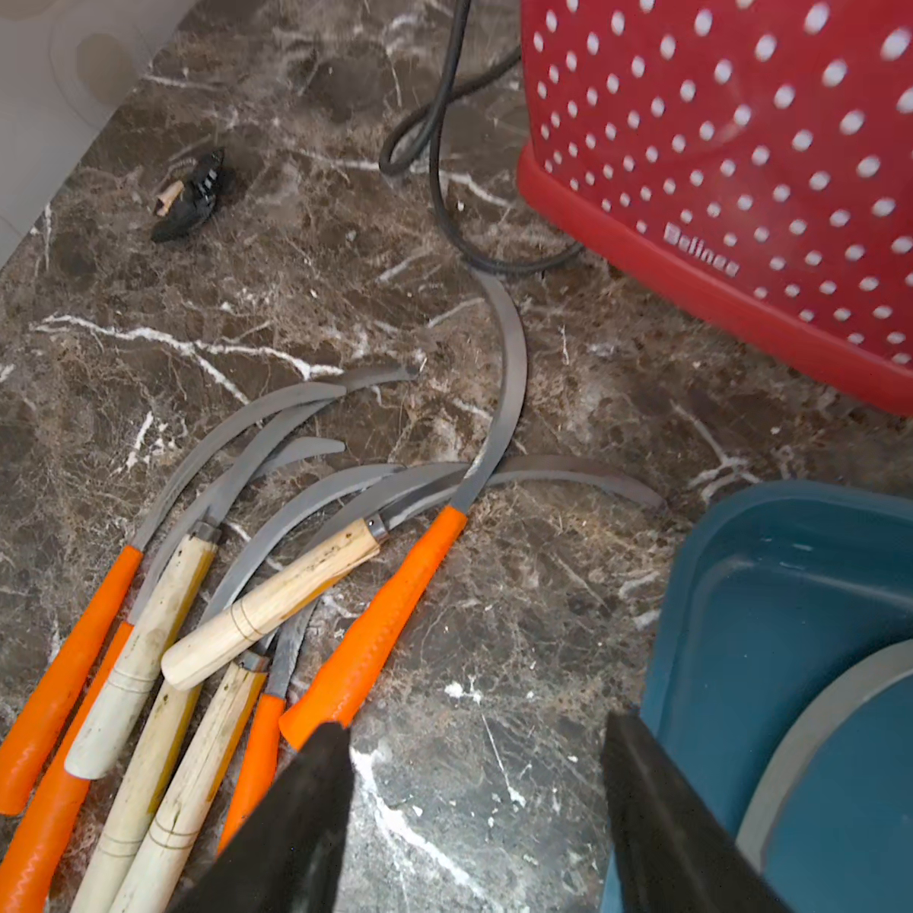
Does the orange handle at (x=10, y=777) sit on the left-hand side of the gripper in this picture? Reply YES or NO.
YES
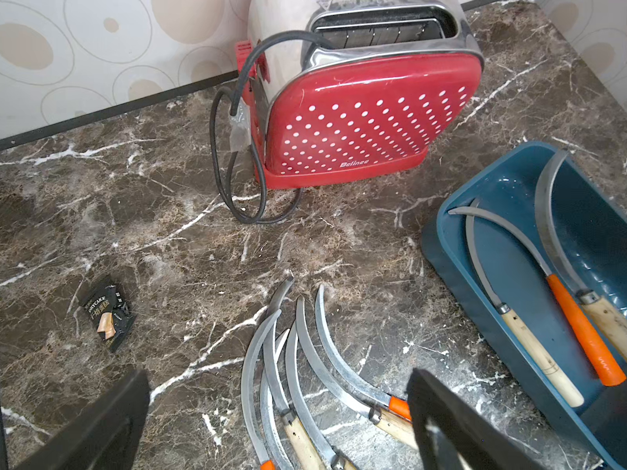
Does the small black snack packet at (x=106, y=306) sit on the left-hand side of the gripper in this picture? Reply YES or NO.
YES
